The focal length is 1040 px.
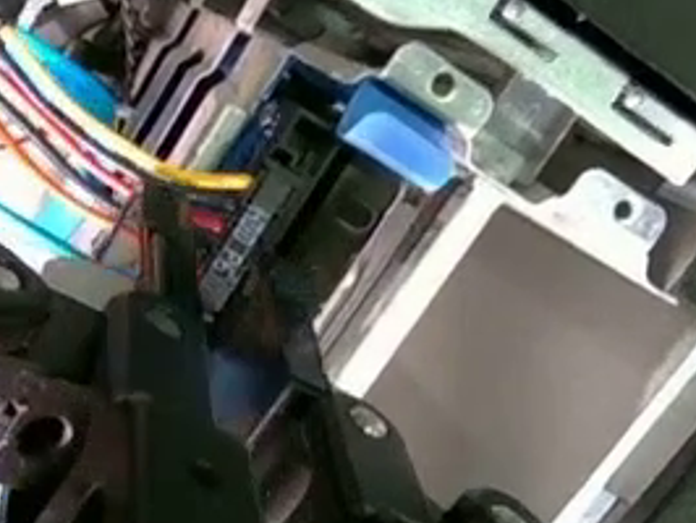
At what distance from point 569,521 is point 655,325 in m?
0.042

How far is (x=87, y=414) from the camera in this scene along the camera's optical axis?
0.105m

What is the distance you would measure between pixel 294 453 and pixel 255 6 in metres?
0.099

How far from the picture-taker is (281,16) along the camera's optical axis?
0.179m

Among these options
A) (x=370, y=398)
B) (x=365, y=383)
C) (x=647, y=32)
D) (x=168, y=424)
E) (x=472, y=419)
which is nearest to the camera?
(x=168, y=424)

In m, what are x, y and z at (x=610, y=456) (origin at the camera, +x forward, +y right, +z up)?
(0.174, 0.041, -0.032)

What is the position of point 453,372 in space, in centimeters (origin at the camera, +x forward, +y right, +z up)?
(26.8, 2.6, -2.8)

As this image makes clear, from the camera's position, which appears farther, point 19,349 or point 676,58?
point 676,58

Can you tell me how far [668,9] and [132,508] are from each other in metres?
0.101

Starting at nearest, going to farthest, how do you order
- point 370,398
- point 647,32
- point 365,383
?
point 647,32
point 365,383
point 370,398

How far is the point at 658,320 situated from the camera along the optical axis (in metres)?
0.197

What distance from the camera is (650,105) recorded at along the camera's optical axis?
155mm

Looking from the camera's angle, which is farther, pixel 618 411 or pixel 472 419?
pixel 472 419

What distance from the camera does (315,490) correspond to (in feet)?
0.377

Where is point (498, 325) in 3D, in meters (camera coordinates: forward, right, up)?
(0.261, 0.035, -0.016)

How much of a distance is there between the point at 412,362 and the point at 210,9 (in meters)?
0.114

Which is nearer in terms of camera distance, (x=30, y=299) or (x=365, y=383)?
(x=30, y=299)

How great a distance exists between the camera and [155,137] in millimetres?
205

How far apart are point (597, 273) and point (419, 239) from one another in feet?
0.239

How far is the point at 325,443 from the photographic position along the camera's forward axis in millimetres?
120

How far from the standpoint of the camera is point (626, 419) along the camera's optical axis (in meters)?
0.177

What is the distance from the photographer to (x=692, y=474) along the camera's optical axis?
0.171 m
